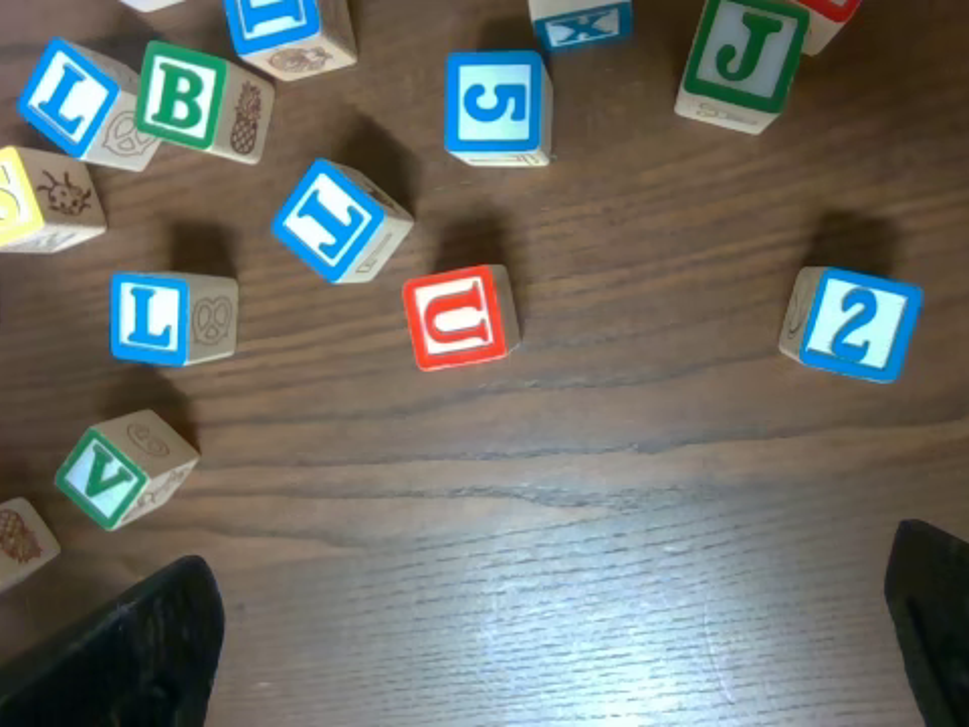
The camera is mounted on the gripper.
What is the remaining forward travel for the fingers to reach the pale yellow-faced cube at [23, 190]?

around 159 millimeters

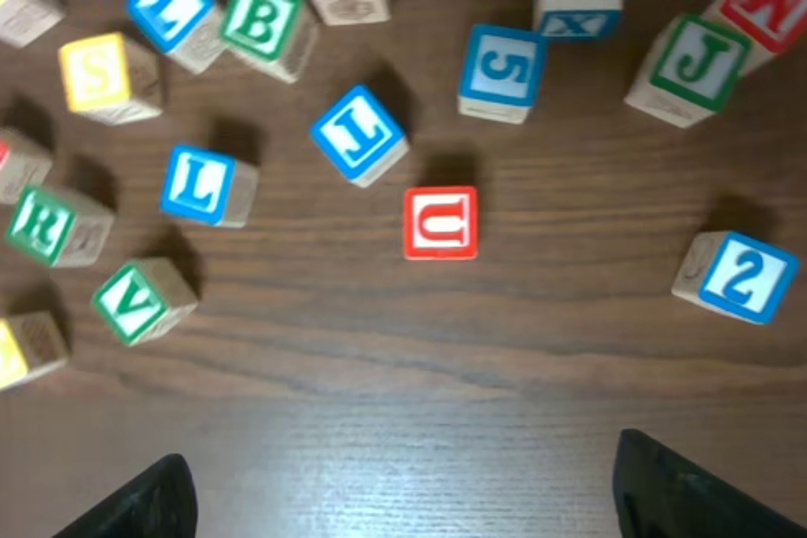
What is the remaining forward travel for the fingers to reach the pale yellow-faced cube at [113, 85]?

around 186 millimeters

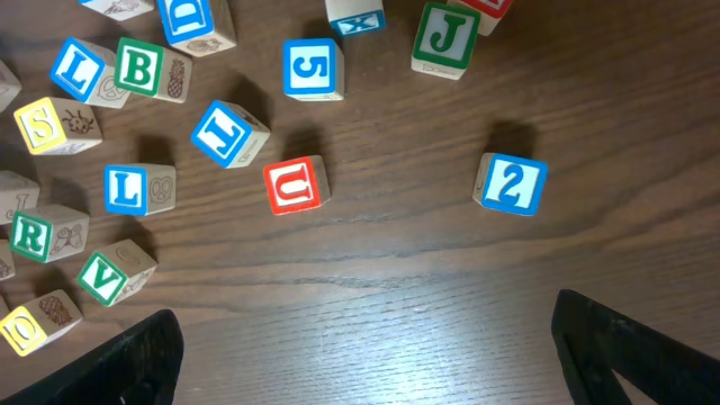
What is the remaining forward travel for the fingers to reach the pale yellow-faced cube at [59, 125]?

around 156 millimeters

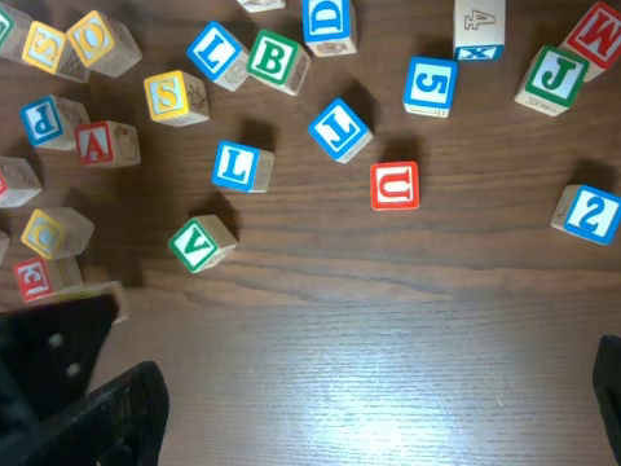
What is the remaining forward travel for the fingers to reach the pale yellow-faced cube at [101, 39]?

around 251 millimeters

